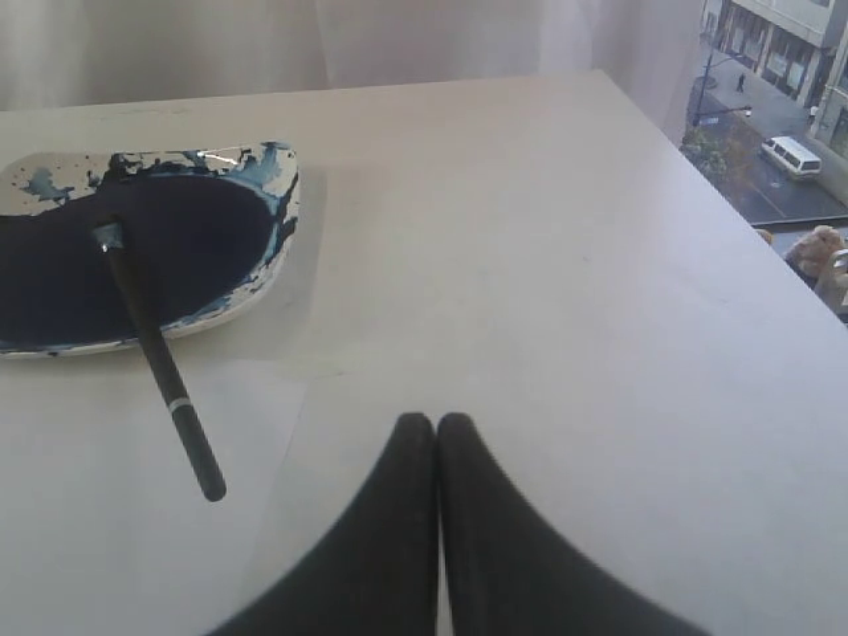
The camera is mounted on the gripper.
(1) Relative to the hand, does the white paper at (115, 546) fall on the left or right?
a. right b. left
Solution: b
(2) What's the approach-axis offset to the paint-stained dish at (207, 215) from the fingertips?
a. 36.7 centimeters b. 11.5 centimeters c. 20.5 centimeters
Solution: a
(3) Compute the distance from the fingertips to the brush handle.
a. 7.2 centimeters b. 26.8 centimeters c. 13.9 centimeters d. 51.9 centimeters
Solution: b
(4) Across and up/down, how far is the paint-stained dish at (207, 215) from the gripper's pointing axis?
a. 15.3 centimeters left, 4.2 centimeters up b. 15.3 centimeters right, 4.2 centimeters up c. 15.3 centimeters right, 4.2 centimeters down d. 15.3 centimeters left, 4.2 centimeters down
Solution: d
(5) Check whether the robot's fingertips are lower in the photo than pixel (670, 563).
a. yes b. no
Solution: b
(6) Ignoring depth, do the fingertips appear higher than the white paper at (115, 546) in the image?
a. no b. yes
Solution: b
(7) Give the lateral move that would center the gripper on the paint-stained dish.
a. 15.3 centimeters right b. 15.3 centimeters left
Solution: b
